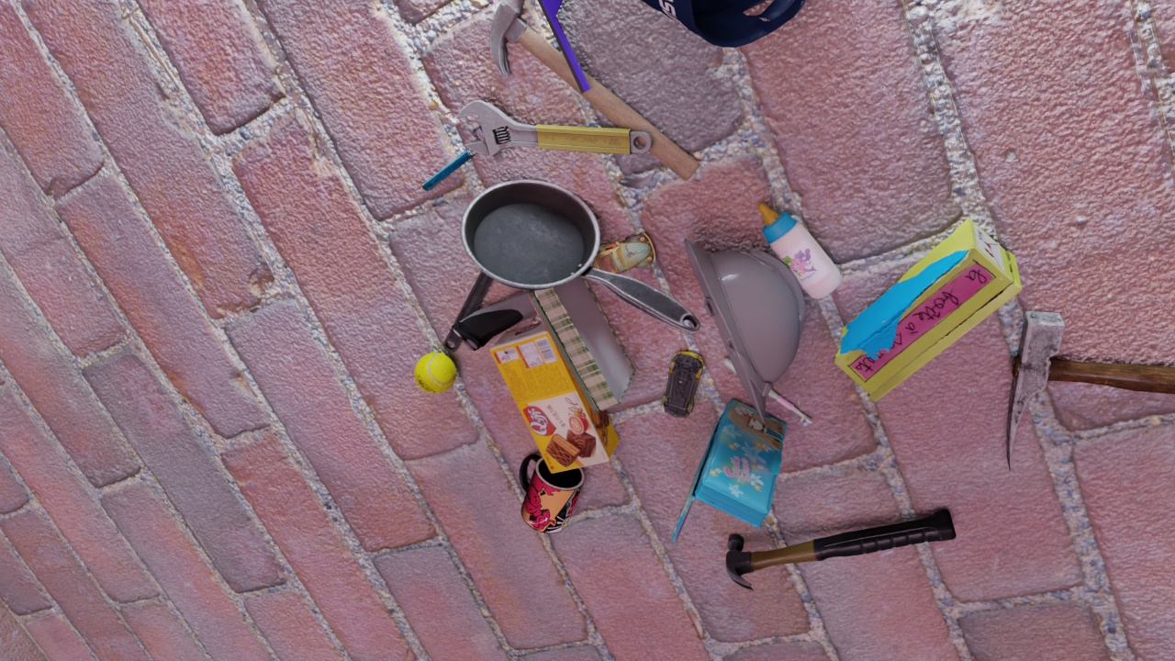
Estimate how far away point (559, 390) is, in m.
1.268
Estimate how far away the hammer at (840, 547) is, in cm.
123.5
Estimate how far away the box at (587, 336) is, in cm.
120.6
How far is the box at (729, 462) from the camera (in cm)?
116.2
